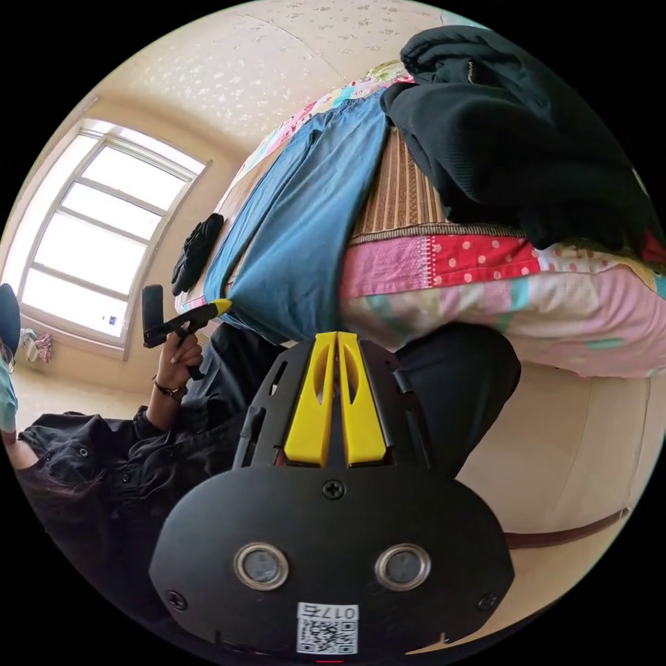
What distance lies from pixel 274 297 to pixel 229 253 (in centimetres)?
25.0

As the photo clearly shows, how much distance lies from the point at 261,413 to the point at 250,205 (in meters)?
0.544

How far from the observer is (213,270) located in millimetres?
423

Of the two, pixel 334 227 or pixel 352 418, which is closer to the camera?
pixel 352 418

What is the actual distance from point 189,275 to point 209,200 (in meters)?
1.048

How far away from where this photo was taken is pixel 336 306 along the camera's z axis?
21.1cm

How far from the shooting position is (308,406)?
7.4 centimetres

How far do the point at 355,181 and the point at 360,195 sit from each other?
0.115 ft

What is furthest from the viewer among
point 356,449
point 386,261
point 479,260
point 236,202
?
point 236,202

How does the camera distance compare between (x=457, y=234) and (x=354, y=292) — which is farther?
(x=354, y=292)

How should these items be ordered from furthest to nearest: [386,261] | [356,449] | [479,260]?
[386,261], [479,260], [356,449]

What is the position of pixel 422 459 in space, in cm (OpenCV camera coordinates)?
(3.0, 4.1, 5.6)

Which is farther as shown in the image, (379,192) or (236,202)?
(236,202)

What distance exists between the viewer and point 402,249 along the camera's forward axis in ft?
0.498

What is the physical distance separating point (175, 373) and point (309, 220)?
1.129 feet

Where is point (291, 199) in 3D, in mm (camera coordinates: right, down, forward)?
(-73, -241, 278)

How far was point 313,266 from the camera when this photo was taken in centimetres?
20.1

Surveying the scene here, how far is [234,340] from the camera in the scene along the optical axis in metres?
0.403

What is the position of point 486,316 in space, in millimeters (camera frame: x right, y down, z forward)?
(131, -21, 135)

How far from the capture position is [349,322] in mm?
236

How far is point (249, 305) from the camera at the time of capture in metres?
0.271

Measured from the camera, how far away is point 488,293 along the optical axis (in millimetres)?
119

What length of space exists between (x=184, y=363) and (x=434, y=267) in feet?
1.302
